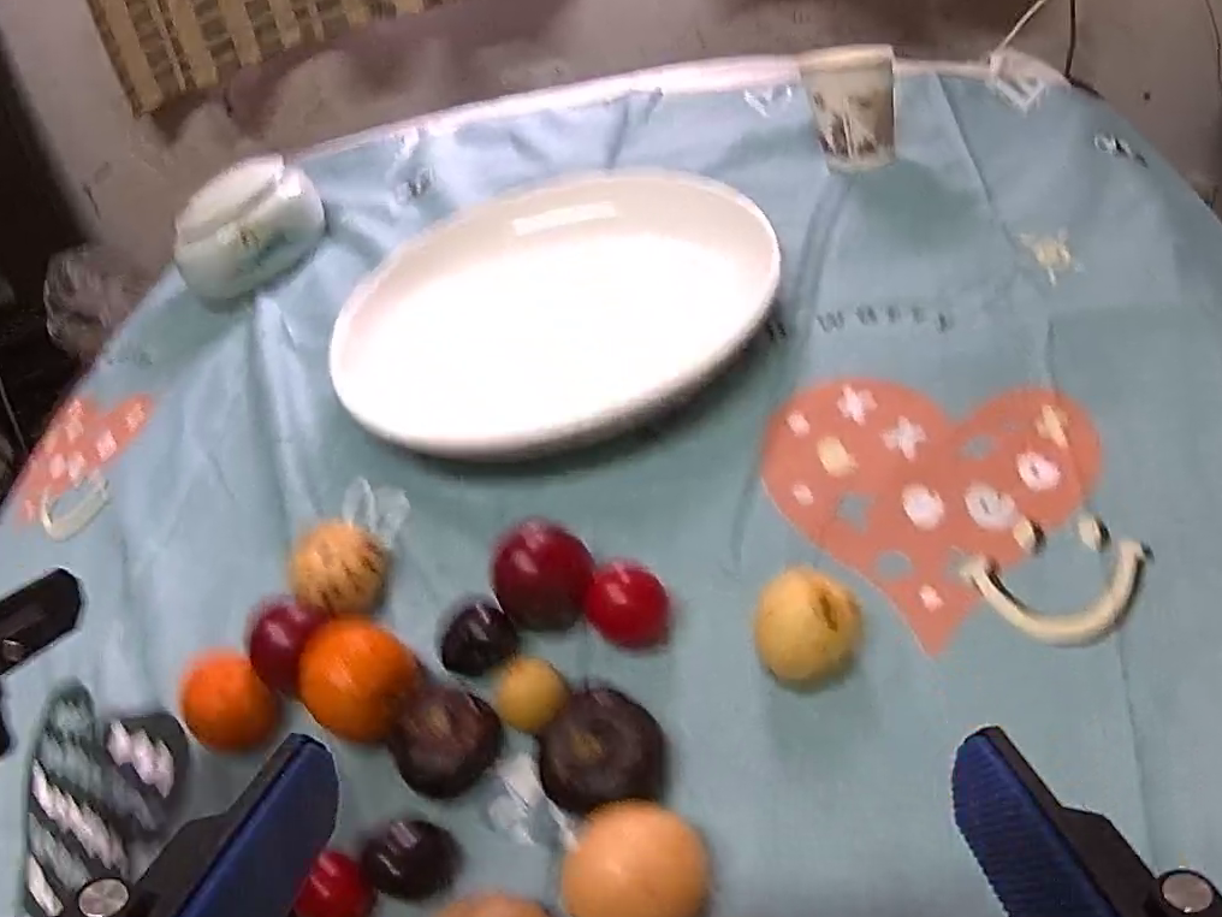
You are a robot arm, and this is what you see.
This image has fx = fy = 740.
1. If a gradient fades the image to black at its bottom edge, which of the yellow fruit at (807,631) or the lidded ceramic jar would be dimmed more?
The yellow fruit
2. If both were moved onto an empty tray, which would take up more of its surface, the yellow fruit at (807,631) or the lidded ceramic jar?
The lidded ceramic jar
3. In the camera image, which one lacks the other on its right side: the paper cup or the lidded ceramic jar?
The paper cup
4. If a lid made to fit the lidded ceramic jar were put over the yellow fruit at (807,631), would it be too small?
No
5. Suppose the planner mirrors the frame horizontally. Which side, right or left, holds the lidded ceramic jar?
Right
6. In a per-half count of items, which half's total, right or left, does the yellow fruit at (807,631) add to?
Right
